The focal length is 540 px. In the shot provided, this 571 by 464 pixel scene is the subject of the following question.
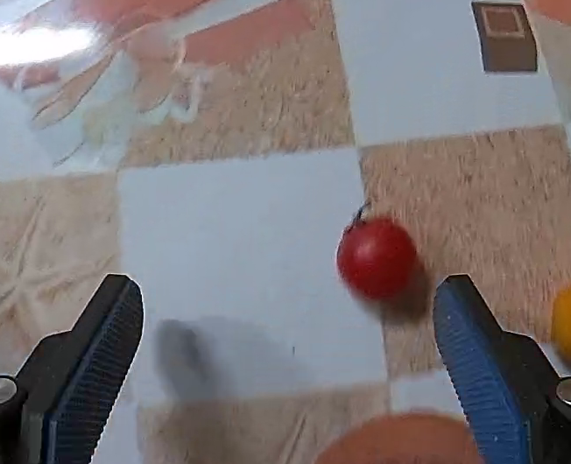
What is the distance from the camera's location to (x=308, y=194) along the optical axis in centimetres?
14.3

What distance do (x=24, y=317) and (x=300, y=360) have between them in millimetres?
76

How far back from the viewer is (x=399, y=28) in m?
0.151

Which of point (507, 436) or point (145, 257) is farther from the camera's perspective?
point (145, 257)

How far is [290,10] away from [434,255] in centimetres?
8.2

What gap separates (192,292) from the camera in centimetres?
13.9

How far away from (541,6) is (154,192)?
0.136 metres

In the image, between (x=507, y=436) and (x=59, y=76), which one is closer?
(x=507, y=436)

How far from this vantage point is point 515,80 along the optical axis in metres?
0.149

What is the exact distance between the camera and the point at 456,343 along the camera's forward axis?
106 millimetres

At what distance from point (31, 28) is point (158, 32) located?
0.145 ft

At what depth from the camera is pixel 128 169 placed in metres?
0.144

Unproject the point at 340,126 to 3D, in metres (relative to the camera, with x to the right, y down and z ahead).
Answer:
(0.015, -0.029, 0.146)

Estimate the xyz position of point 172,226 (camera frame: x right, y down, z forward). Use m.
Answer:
(-0.030, -0.001, 0.142)

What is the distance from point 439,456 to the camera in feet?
0.436

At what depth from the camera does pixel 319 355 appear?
137 millimetres

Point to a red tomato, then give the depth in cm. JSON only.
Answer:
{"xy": [377, 259], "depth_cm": 12.6}
